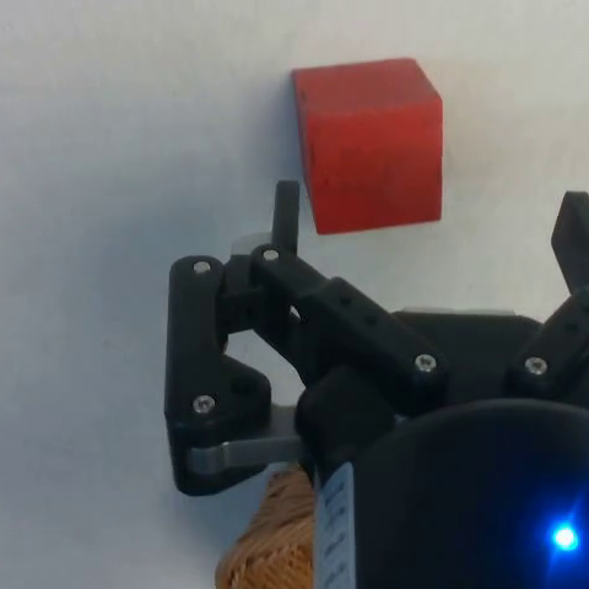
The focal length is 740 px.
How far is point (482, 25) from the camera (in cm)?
29.5
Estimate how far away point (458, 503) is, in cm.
10.7
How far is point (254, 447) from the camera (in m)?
0.145
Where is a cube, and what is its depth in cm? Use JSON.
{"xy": [369, 144], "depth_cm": 25.9}
